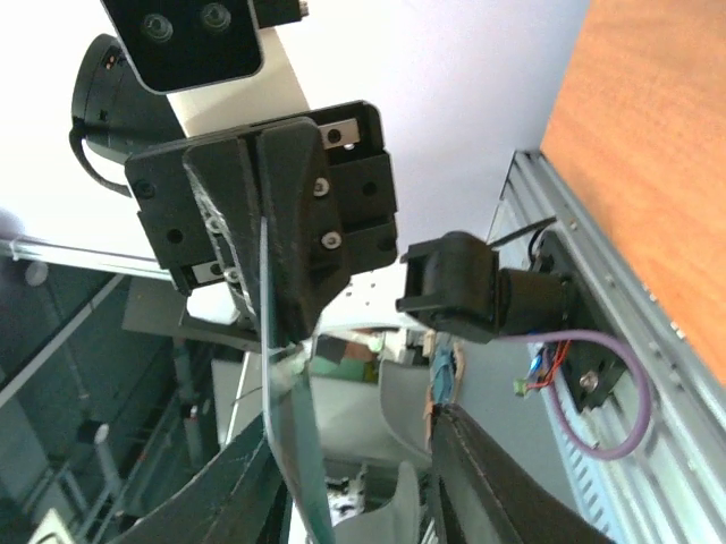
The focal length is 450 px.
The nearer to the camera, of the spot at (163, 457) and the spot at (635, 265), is the spot at (635, 265).
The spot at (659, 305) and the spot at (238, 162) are 32 centimetres apart.
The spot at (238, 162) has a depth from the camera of 14 centimetres.
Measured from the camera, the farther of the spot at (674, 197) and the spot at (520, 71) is the spot at (520, 71).
